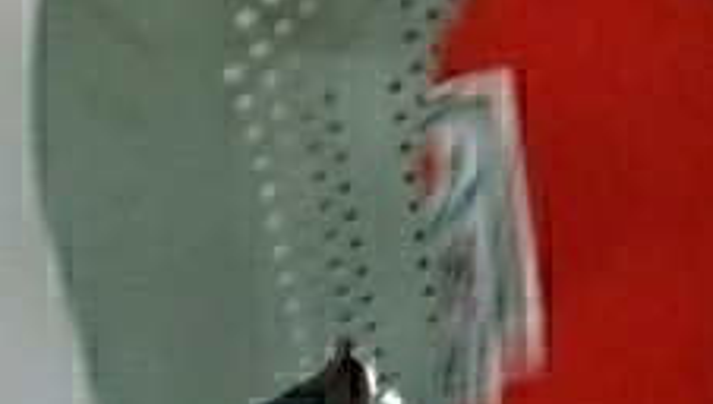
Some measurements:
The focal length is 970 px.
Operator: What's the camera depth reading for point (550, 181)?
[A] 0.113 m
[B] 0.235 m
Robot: [B]
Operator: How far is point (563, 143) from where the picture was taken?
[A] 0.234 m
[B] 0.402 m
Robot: [A]
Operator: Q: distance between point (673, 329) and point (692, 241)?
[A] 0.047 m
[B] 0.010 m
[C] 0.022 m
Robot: [C]
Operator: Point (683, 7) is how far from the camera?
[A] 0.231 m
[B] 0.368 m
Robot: [A]
